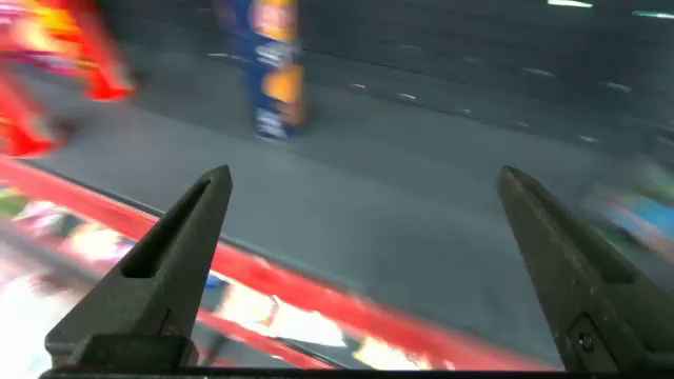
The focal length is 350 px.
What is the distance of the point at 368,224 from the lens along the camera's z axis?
0.36m

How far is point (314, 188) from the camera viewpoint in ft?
1.30

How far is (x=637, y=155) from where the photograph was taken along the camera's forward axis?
1.333 ft

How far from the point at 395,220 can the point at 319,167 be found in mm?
112

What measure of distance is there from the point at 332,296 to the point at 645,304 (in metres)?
0.27

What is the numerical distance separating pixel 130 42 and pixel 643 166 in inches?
31.12

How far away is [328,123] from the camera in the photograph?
466 mm

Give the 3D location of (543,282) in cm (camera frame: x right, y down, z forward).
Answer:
(5.8, 2.6, 9.6)

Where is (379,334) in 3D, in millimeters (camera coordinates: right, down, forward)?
(37, 124, 299)

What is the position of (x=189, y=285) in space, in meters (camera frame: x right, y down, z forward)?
(-0.038, 0.025, 0.089)

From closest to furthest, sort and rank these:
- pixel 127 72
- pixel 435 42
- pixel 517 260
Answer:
pixel 517 260 → pixel 435 42 → pixel 127 72

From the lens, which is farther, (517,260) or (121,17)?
(121,17)

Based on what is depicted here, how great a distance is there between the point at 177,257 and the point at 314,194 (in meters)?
0.31

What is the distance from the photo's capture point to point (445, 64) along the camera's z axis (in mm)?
421

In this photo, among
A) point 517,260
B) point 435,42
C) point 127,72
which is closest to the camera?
point 517,260

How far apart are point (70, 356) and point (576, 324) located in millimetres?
106

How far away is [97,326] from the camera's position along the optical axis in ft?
0.21

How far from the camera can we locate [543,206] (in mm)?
103

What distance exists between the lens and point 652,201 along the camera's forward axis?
0.30m

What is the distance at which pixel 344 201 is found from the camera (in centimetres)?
38.4

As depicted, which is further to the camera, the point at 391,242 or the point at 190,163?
the point at 190,163

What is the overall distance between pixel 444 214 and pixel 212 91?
0.38m

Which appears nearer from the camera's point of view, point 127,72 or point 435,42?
point 435,42
